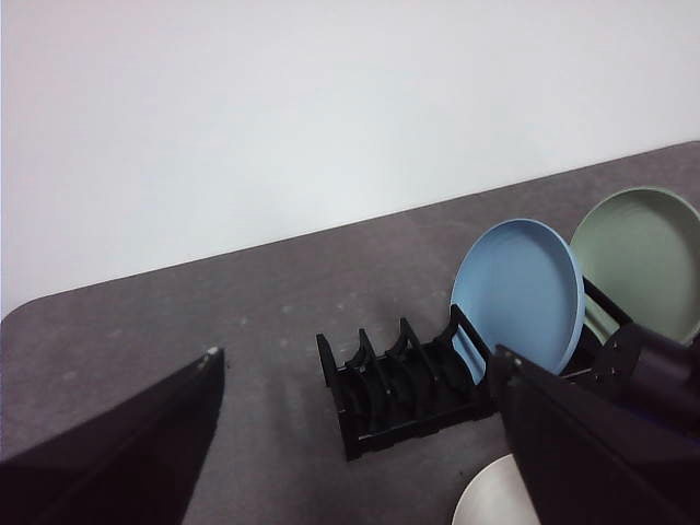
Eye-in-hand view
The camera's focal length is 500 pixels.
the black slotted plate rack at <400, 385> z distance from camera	57.8 centimetres
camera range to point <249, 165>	82.4 centimetres
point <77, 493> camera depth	7.3 centimetres
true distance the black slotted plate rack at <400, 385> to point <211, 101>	51.0 centimetres
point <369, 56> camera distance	79.5 centimetres
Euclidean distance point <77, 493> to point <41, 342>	79.1 centimetres
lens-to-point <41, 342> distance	73.5 centimetres
